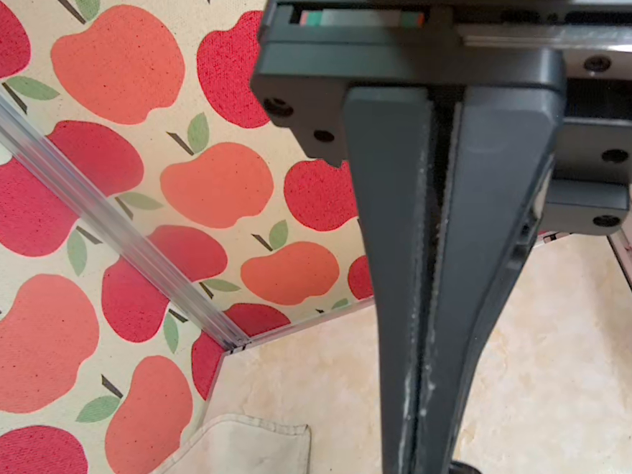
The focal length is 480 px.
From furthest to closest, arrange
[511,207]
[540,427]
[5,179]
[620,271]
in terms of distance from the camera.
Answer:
1. [5,179]
2. [620,271]
3. [540,427]
4. [511,207]

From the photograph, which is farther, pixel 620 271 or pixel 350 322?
pixel 350 322

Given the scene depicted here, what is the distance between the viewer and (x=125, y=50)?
69.5 centimetres

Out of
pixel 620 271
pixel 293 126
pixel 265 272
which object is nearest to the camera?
pixel 293 126

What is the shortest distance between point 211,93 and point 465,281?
0.670 m

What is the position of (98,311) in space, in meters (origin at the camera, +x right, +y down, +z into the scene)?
(-0.324, 0.106, 0.832)

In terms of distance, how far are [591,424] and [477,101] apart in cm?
52.4

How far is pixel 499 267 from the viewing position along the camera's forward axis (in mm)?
92

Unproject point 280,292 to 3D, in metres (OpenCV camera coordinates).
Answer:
(-0.057, 0.096, 0.940)

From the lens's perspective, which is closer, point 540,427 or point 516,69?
point 516,69

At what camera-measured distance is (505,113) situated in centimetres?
9.0

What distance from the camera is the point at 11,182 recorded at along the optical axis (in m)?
0.786

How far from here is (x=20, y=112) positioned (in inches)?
30.97

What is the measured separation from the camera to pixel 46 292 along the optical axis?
77.8 cm

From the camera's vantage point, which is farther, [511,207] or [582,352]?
[582,352]

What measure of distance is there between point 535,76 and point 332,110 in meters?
0.050

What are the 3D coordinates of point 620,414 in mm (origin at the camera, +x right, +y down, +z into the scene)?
(331, 180, 473)

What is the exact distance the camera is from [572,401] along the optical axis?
20.25 inches

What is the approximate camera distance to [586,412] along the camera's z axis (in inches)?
19.57

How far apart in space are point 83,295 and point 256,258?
26.0 centimetres

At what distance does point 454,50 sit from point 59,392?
786mm

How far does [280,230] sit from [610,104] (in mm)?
754

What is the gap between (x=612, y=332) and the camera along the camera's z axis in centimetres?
53.5
